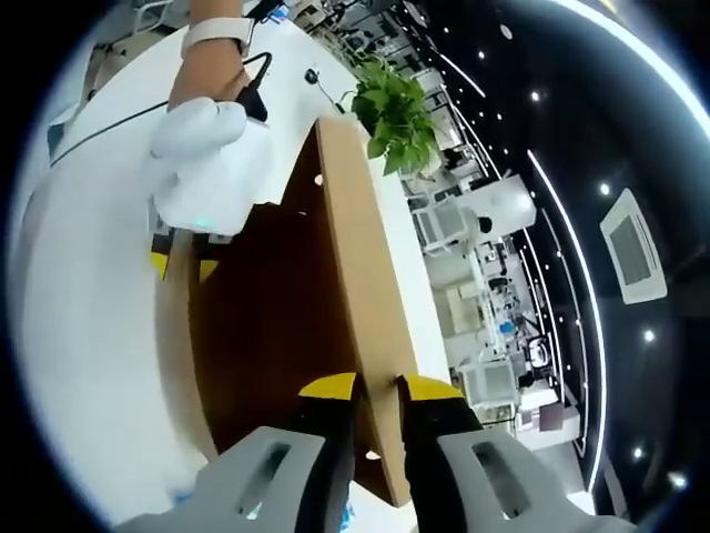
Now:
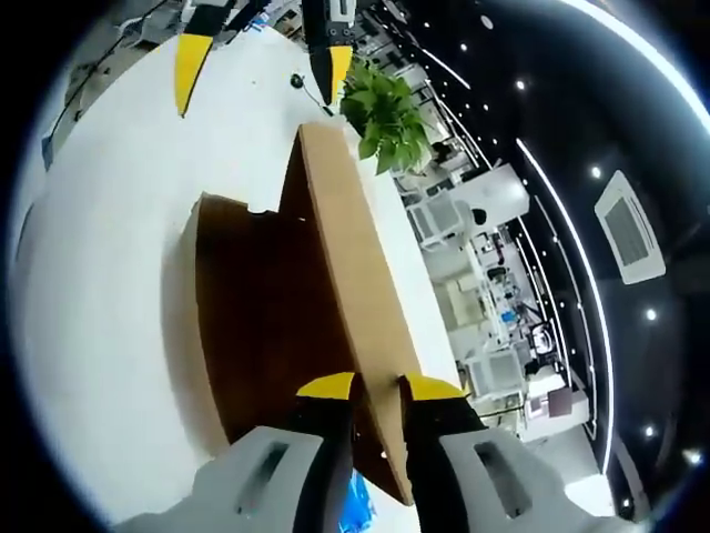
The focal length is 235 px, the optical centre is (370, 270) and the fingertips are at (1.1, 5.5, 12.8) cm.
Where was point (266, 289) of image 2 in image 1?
[262, 281]
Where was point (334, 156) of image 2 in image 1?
[348, 150]
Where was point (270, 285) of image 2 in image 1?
[265, 278]
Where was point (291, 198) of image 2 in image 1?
[296, 190]
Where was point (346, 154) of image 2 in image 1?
[359, 151]
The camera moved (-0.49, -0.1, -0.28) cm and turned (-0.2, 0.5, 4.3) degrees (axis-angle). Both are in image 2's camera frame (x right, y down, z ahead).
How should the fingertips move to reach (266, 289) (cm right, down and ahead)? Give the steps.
In image 1: (262, 281)
Lens distortion: small
Without the rotation = (262, 281) rotated by (0.2, -0.5, -4.3) degrees = (261, 288)
Parallax in x = 261 - 266 = -5 px, too small to triangulate
Depth ≈ 28.7 cm
Right of the camera ≈ -13.6 cm
Down from the camera ≈ 2.4 cm
From the fingertips = (right, down, depth) - fingertips = (-13.6, 2.4, 28.7) - (1.1, 5.5, 12.8) = (-14.7, -3.1, 15.9) cm
Between the fingers? no
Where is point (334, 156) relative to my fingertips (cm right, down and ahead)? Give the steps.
In image 1: (348, 150)
Lens distortion: small
Without the rotation = (348, 150) rotated by (0.2, -0.5, -4.3) degrees = (337, 151)
Parallax in y = 151 - 156 = -5 px, too small to triangulate
Depth ≈ 15.9 cm
Right of the camera ≈ -2.7 cm
Down from the camera ≈ -8.6 cm
From the fingertips = (right, down, depth) - fingertips = (-2.7, -8.6, 15.9) - (1.1, 5.5, 12.8) = (-3.8, -14.1, 3.1) cm
Between the fingers? no
